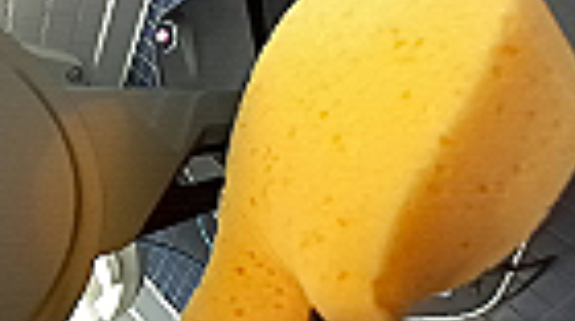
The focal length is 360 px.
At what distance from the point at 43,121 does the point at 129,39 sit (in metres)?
1.15

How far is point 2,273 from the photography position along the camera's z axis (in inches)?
3.96

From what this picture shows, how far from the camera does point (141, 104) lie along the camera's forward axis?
177 millimetres

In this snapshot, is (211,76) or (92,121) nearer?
(92,121)

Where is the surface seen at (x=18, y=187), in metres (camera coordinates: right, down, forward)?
(-0.081, 0.008, 0.107)

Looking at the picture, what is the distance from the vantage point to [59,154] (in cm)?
11.7

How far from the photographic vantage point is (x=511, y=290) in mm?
397

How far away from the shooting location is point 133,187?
6.63 inches

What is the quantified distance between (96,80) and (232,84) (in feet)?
2.47

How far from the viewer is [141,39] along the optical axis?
1104mm

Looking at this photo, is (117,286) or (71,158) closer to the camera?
(71,158)

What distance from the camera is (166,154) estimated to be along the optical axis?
0.608 feet

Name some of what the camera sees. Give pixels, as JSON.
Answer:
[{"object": "orange sponge", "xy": [404, 137]}]

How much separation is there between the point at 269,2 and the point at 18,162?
0.53m

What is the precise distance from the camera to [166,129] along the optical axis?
0.19 metres

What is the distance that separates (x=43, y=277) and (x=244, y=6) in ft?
1.71

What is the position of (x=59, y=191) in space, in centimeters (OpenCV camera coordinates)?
(-7.3, 1.0, 11.4)

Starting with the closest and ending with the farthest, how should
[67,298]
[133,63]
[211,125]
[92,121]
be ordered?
1. [67,298]
2. [92,121]
3. [211,125]
4. [133,63]
